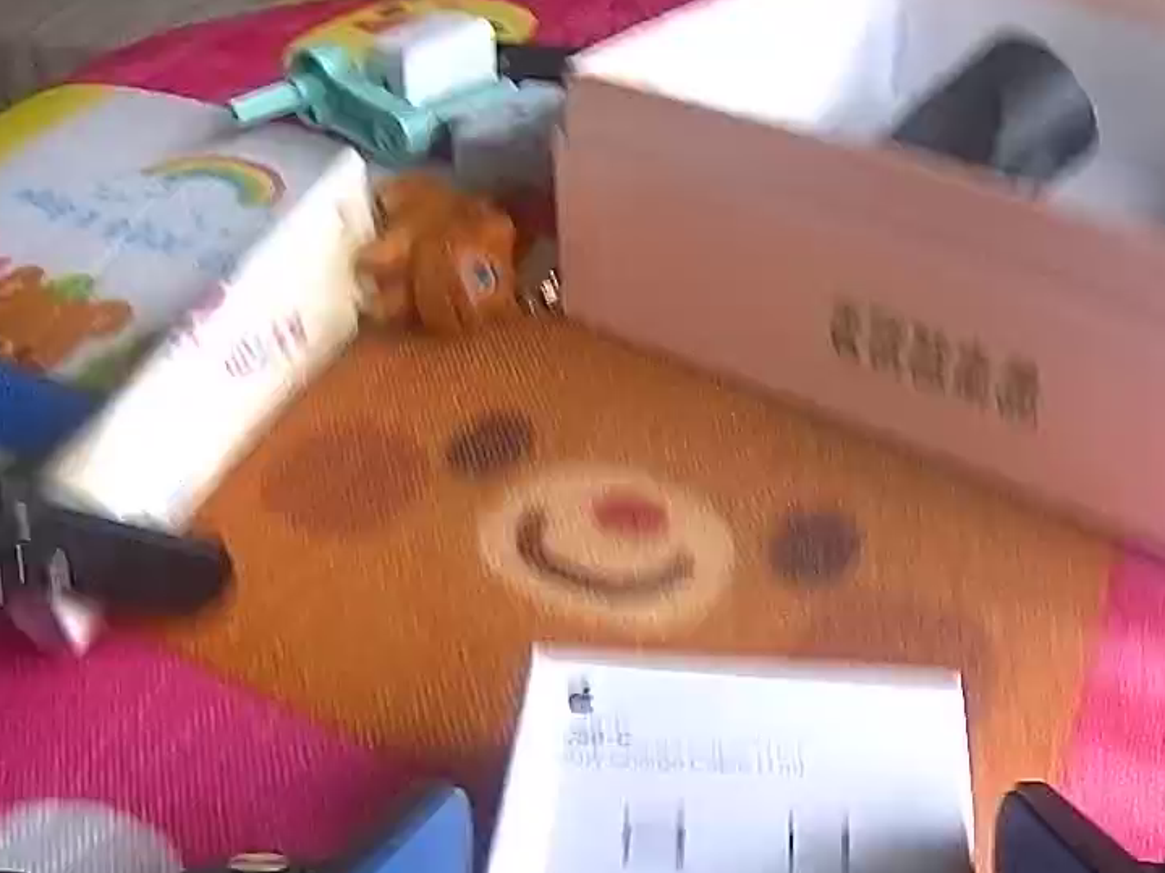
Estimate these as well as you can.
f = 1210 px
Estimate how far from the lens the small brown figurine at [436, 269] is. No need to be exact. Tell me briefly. The small brown figurine at [436, 269] is at a depth of 11 inches.
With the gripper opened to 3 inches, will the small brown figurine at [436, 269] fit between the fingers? Yep
